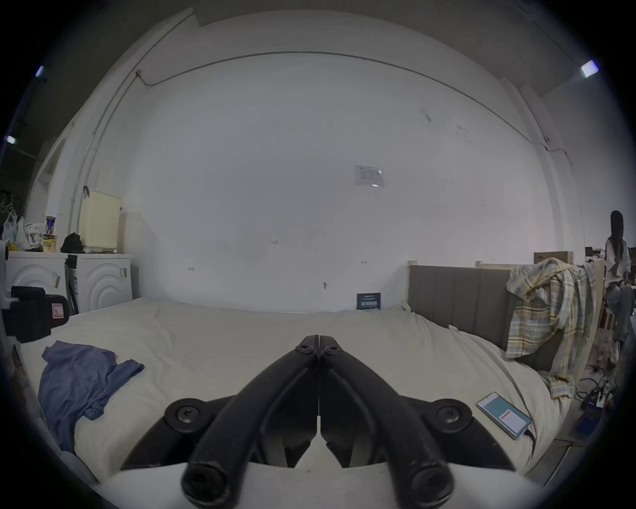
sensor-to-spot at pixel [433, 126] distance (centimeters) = 132
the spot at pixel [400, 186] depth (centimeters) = 129
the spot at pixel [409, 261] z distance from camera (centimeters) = 121
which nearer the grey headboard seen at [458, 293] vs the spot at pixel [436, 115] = grey headboard seen at [458, 293]
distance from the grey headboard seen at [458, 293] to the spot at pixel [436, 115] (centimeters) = 181
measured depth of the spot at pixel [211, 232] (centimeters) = 120
